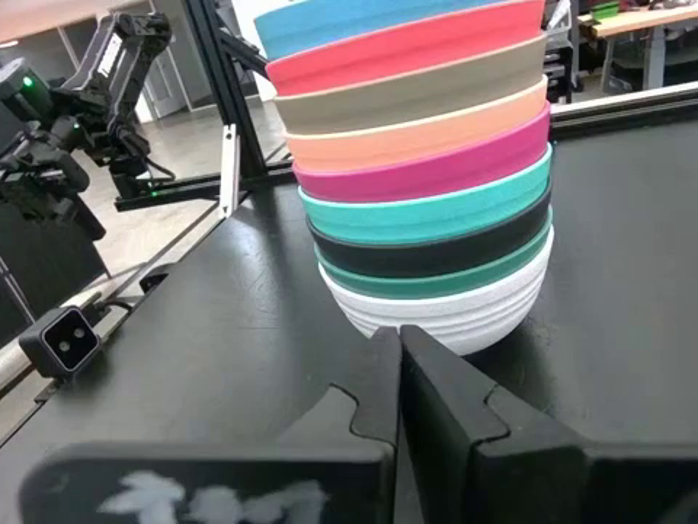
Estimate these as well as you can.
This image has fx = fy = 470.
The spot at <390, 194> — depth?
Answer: About 226 millimeters.
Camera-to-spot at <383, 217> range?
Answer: About 233 millimeters.
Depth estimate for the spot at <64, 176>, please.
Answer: About 679 millimeters.
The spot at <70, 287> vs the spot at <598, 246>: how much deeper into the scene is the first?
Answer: About 2329 millimeters.
